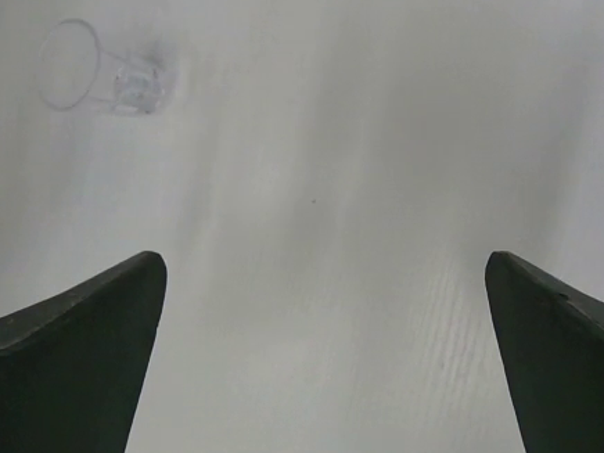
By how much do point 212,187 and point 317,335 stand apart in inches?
5.17

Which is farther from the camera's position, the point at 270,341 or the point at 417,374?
the point at 270,341

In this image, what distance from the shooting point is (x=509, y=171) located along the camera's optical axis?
301mm

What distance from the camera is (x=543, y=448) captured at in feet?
0.365

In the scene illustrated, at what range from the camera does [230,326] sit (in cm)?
39.1

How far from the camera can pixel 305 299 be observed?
36.3cm

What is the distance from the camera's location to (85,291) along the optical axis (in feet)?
0.374

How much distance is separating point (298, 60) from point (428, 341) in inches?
7.98

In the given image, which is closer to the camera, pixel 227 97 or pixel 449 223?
pixel 449 223

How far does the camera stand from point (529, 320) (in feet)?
0.384

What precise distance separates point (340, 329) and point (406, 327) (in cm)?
4.4

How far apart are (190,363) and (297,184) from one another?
155 mm

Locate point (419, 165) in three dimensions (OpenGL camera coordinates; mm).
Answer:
(71, 37, -326)

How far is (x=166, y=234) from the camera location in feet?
1.376

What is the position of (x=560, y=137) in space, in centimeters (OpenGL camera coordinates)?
(14.3, 4.9, -28.8)

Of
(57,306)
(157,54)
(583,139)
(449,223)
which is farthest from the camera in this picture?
(157,54)

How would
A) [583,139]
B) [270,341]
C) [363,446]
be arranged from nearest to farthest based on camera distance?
[583,139]
[363,446]
[270,341]

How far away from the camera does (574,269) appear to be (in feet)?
0.934

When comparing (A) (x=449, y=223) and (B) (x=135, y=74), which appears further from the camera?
(B) (x=135, y=74)

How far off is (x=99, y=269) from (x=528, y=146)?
1.117ft

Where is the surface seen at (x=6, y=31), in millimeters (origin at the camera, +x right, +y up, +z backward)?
(-280, 185, -517)

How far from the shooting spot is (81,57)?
1.212 ft

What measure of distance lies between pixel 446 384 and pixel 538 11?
221mm
